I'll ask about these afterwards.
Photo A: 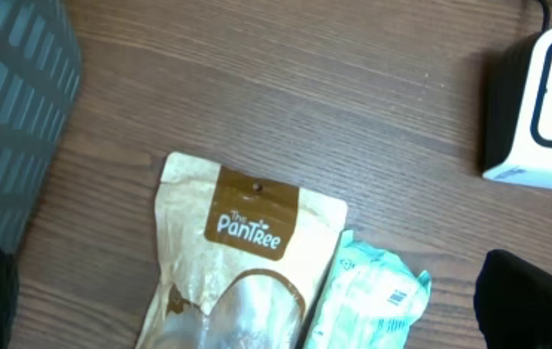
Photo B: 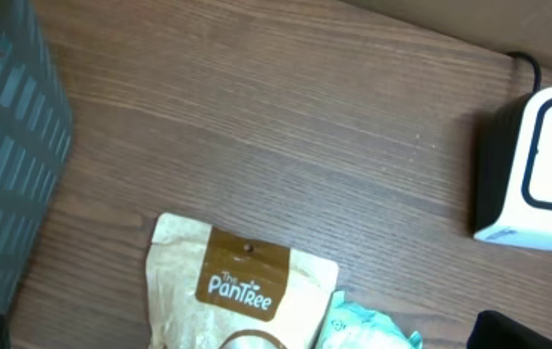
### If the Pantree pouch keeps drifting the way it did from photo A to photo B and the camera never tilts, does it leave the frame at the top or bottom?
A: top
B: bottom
B

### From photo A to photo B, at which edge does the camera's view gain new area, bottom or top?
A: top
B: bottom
A

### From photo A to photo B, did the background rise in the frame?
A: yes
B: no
B

